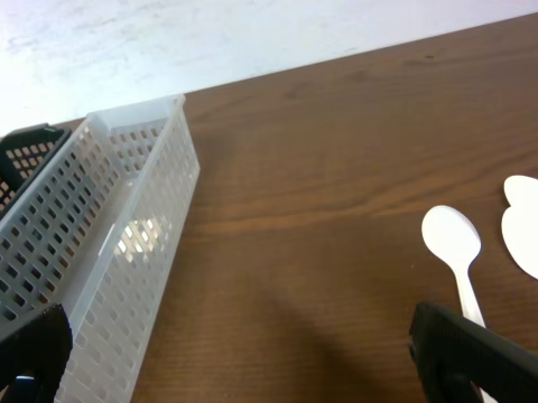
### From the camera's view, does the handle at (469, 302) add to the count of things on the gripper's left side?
no

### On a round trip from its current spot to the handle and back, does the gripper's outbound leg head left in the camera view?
no

